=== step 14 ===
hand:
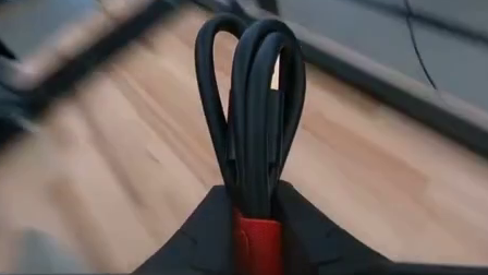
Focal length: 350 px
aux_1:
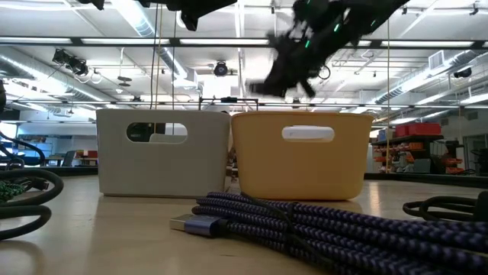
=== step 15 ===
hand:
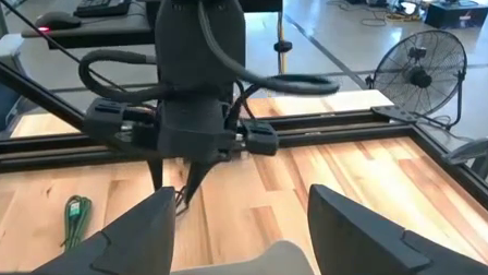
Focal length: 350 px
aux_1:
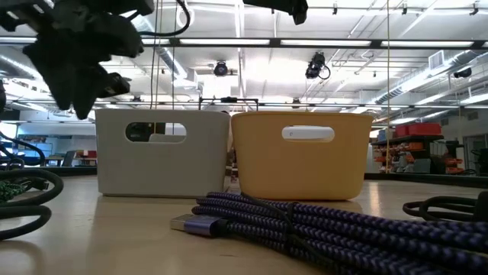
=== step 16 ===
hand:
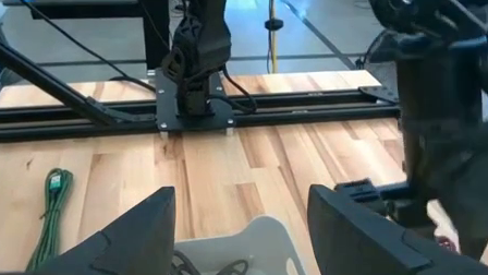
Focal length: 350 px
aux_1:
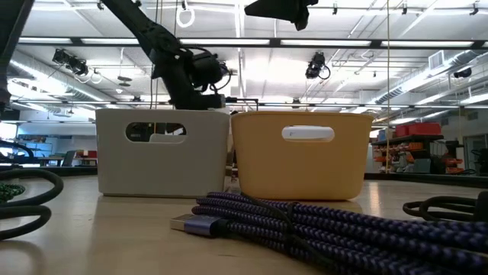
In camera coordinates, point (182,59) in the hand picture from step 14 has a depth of 0.485 m.
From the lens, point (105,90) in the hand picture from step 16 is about 0.655 m away.
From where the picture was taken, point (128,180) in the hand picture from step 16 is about 0.476 m away.
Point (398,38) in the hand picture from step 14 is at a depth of 1.565 m.
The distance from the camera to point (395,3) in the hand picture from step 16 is 0.267 m.
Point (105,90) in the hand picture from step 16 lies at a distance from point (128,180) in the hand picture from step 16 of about 0.255 m.
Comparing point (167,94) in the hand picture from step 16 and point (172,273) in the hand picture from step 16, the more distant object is point (167,94) in the hand picture from step 16.
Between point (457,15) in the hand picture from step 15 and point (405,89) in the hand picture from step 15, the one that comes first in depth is point (405,89) in the hand picture from step 15.
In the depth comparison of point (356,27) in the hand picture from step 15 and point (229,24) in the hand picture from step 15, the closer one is point (229,24) in the hand picture from step 15.
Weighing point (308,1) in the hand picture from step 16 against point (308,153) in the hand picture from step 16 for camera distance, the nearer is point (308,153) in the hand picture from step 16.
